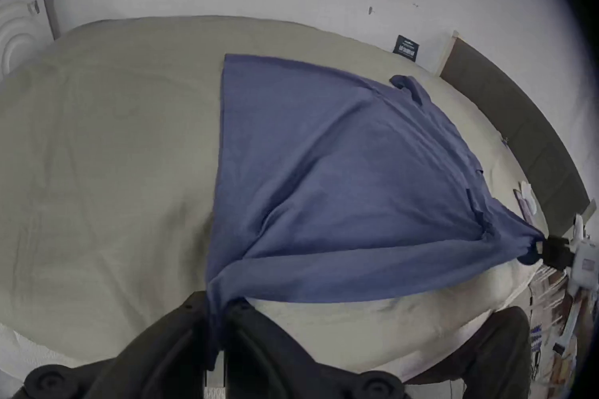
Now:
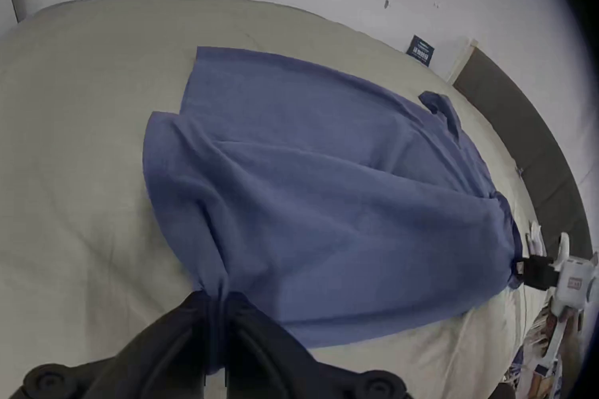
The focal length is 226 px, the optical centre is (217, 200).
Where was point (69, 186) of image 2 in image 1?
[164, 118]
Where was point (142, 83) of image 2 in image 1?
[194, 75]
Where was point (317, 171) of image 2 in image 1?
[299, 111]
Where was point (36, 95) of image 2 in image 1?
[118, 81]
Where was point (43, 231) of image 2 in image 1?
[151, 136]
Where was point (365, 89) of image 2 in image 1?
[336, 75]
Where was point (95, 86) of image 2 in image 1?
[163, 76]
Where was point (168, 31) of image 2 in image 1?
[199, 46]
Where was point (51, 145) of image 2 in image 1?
[145, 102]
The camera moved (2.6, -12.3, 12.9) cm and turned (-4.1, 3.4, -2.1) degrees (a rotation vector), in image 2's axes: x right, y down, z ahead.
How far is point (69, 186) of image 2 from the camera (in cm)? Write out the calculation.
Match in image 1: (164, 118)
Lens distortion: too large to triangulate
Depth: about 14.4 cm
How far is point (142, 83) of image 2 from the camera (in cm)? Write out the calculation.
Match in image 1: (194, 75)
Lens distortion: too large to triangulate
Depth: about 21.2 cm
